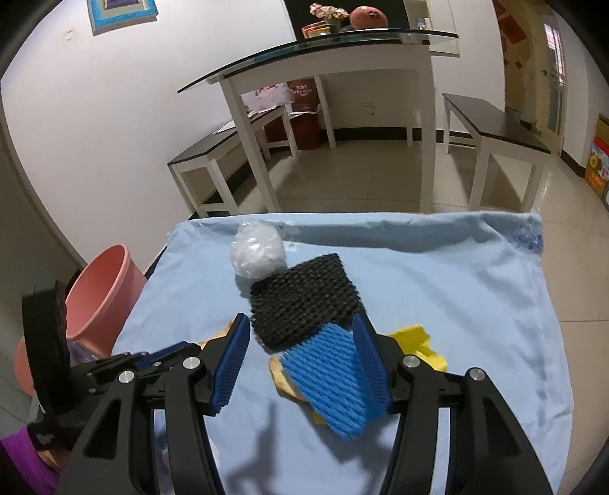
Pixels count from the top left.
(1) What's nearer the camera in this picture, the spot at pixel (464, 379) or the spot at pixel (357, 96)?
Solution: the spot at pixel (464, 379)
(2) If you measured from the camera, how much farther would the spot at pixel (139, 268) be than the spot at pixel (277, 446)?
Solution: 31.3 inches
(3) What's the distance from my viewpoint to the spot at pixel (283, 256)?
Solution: 9.2 inches
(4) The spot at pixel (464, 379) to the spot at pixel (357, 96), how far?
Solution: 73.6 inches
